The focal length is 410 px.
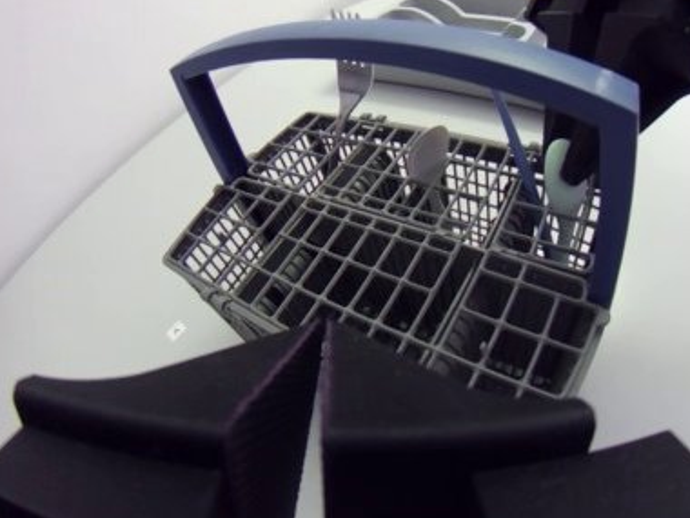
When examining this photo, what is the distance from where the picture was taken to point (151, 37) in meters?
0.547

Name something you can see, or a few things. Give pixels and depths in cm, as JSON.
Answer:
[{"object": "green handle", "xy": [561, 171], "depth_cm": 16.0}]

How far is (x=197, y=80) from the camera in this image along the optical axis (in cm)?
19.0

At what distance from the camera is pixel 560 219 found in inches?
6.78

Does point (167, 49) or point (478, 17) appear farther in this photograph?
point (167, 49)

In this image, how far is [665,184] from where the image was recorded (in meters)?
0.292

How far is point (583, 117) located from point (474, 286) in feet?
0.290

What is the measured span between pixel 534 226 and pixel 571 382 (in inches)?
3.21

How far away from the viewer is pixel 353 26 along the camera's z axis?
0.118m

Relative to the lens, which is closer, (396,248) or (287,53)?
(287,53)

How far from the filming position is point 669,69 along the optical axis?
0.114 meters

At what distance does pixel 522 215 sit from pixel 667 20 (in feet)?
0.366

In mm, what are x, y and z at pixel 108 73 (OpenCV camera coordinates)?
(-374, -281, 519)

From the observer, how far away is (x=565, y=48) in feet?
0.497

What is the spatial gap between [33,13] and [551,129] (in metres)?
0.649

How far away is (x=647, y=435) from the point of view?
191 millimetres

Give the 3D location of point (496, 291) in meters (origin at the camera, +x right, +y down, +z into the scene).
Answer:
(0.064, 0.015, 0.166)

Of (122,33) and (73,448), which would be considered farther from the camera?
(122,33)
